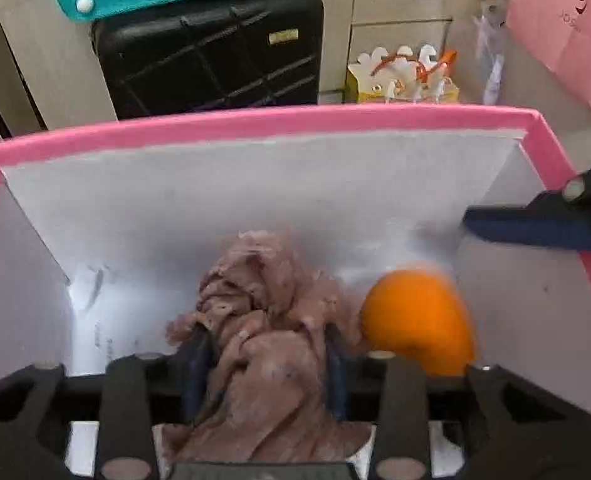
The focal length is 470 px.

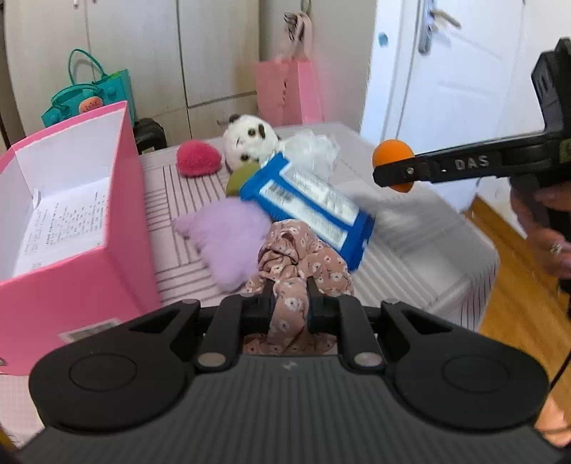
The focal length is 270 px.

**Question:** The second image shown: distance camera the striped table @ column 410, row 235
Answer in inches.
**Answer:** 10.8 inches

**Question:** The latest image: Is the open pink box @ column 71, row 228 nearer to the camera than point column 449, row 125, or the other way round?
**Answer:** The open pink box @ column 71, row 228

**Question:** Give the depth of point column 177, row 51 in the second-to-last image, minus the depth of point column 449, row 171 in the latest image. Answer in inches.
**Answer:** 19.0 inches

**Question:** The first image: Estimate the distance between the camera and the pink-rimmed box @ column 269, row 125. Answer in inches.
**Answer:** 5.9 inches

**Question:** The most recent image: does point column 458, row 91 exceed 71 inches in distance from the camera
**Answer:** No

